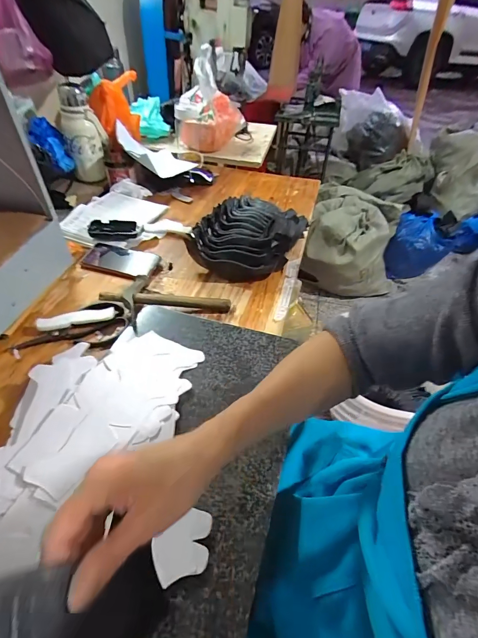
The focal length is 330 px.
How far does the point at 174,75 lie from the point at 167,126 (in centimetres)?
103.8

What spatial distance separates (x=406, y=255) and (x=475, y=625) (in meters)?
2.107

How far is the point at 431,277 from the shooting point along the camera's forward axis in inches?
89.77

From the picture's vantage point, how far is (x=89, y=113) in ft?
3.092

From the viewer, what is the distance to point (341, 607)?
338mm

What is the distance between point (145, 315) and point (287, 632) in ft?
1.547

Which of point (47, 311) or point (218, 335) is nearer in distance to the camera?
point (218, 335)

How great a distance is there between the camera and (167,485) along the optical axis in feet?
0.753

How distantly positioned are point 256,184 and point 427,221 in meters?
1.466

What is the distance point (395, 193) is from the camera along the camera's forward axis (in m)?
2.267

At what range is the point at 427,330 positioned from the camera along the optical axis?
0.271 metres

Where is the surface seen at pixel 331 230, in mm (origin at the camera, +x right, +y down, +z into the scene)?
(455, -432, 1613)

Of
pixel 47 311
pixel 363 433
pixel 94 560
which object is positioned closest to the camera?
pixel 94 560

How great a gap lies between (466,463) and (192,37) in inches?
85.36

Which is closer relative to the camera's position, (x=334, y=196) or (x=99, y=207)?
(x=99, y=207)

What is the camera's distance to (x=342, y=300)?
181.7cm

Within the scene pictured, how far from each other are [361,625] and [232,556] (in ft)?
0.463

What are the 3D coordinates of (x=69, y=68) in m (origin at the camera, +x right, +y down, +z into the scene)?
(-0.535, -0.790, 1.037)

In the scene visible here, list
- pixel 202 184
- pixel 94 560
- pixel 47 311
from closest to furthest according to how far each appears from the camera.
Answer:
pixel 94 560, pixel 47 311, pixel 202 184

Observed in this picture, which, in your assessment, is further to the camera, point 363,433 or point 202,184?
point 202,184

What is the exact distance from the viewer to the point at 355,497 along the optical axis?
0.378 meters

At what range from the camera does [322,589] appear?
1.146 feet

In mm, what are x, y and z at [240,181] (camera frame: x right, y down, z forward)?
(4, -476, 1138)
